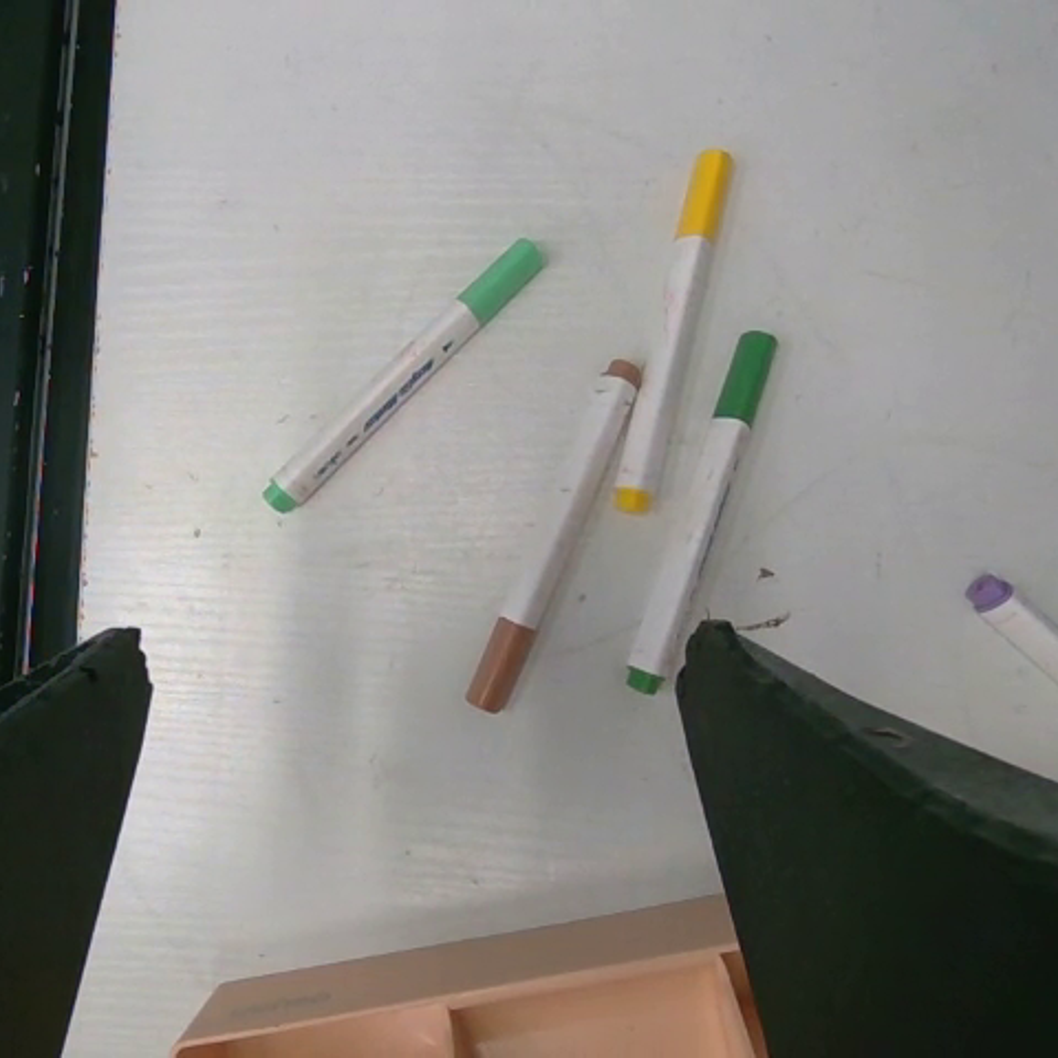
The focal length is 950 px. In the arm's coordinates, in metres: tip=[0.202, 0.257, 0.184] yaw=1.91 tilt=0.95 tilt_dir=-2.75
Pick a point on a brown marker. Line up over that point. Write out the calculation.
Brown marker: at (525, 605)
Spot straight below the gripper: (461, 626)
Gap right in the image ≈ 0.022 m
Gap up in the image ≈ 0.007 m
Image right, in the arm's axes = (cos(yaw), sin(yaw)) = (cos(1.91), sin(1.91)) = (-0.333, 0.943)
Image up, in the arm's axes = (-sin(yaw), cos(yaw)) = (-0.943, -0.333)
Move = gap right * image right + gap up * image up = 0.022 * (-0.333, 0.943) + 0.007 * (-0.943, -0.333) = (-0.014, 0.018) m
Target = tip + move = (0.202, 0.257) + (-0.014, 0.018) = (0.188, 0.275) m
Distance to move = sqrt((-0.014)^2 + 0.018^2) = 0.023 m
Lined up before the move (within 0.02 m)? 0.023 >= 0.02, so no
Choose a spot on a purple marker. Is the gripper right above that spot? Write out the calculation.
Purple marker: at (1032, 633)
Spot straight below the gripper: (461, 626)
Gap right in the image ≈ 0.182 m
Gap up in the image ≈ -0.003 m
Image right, in the arm's axes = (cos(yaw), sin(yaw)) = (cos(1.91), sin(1.91)) = (-0.333, 0.943)
Image up, in the arm's axes = (-sin(yaw), cos(yaw)) = (-0.943, -0.333)
Move = gap right * image right + gap up * image up = 0.182 * (-0.333, 0.943) + (-0.003) * (-0.943, -0.333) = (-0.058, 0.173) m
Target = tip + move = (0.202, 0.257) + (-0.058, 0.173) = (0.144, 0.430) m
Distance to move = sqrt((-0.058)^2 + 0.173^2) = 0.182 m
Lined up (within 0.02 m)? 0.182 >= 0.02, so no
